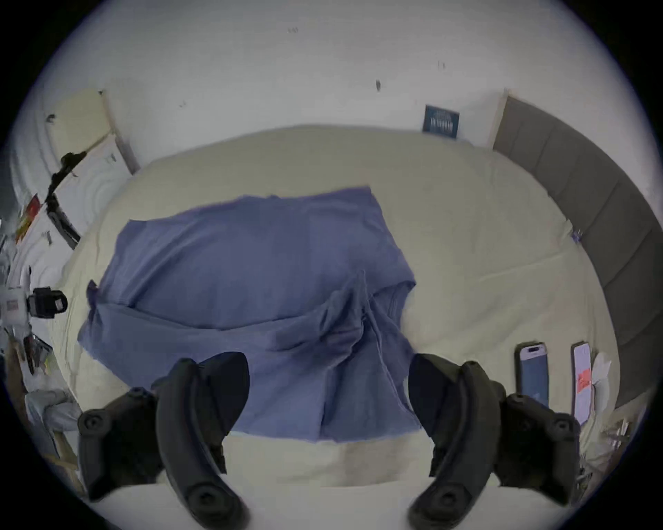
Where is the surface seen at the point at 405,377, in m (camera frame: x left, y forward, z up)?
(-0.073, 0.166, -0.112)

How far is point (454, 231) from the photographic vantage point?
283mm

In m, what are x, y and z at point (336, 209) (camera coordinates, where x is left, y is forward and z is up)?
(-0.009, 0.319, 0.093)

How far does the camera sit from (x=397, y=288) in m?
0.230

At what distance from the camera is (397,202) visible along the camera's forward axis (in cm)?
32.8

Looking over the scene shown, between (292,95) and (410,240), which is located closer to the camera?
(410,240)

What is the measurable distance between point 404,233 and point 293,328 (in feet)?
0.690

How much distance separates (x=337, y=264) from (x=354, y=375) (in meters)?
0.139

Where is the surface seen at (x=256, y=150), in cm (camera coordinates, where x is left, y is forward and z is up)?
(24.7, 54.2, 37.5)

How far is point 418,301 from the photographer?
22.1 centimetres

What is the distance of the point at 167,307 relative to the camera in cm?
22.2

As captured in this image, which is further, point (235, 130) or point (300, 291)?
point (235, 130)

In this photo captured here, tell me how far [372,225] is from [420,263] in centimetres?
9.4

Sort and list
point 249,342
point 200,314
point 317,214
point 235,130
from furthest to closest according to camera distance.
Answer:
point 235,130
point 317,214
point 200,314
point 249,342

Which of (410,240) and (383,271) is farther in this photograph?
(410,240)

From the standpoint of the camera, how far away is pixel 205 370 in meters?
0.063

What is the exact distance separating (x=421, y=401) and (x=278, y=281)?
209 millimetres

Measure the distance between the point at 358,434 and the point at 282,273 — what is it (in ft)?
0.669

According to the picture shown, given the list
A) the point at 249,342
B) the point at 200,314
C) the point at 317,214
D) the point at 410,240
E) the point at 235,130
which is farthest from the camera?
the point at 235,130

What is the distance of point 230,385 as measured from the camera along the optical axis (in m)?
0.072

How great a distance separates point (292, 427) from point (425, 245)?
11.06 inches

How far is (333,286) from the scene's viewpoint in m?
0.238

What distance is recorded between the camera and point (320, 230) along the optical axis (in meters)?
0.293
